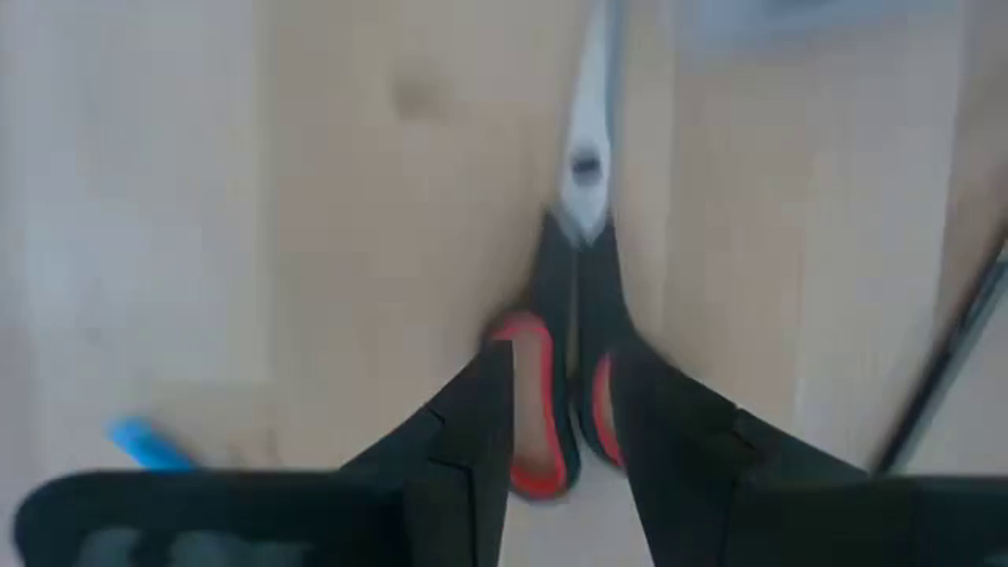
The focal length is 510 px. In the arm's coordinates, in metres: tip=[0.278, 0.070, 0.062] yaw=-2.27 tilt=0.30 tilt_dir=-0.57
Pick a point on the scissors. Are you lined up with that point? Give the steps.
Scissors: pixel (564, 339)
Going straight down, the gripper lands at: (543, 327)
Gap right in the image ~ 0.007 m
Gap up in the image ~ -0.004 m
Image right, in the arm's axes = (cos(yaw), sin(yaw)) = (cos(-2.27), sin(-2.27)) = (-0.644, -0.765)
Image up, in the arm's axes = (-sin(yaw), cos(yaw)) = (0.765, -0.644)
Move = gap right * image right + gap up * image up = 0.007 * (-0.644, -0.765) + (-0.004) * (0.765, -0.644) = (-0.008, -0.003) m
Goal = tip + move = (0.278, 0.070) + (-0.008, -0.003) = (0.270, 0.067) m
Distance to move = sqrt((-0.008)**2 + (-0.003)**2) = 0.009 m
Lined up (within 0.02 m)? 0.009 < 0.02, so yes
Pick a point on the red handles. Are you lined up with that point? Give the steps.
Red handles: pixel (537, 413)
Going straight down, the gripper lands at: (543, 327)
Gap right in the image ~ -0.002 m
Gap up in the image ~ -0.030 m
Image right, in the arm's axes = (cos(yaw), sin(yaw)) = (cos(-2.27), sin(-2.27)) = (-0.644, -0.765)
Image up, in the arm's axes = (-sin(yaw), cos(yaw)) = (0.765, -0.644)
Move = gap right * image right + gap up * image up = -0.002 * (-0.644, -0.765) + (-0.030) * (0.765, -0.644) = (-0.022, 0.021) m
Goal = tip + move = (0.278, 0.070) + (-0.022, 0.021) = (0.256, 0.091) m
Distance to move = sqrt((-0.022)**2 + 0.021**2) = 0.030 m
Lined up (within 0.02 m)? 0.030 >= 0.02, so no
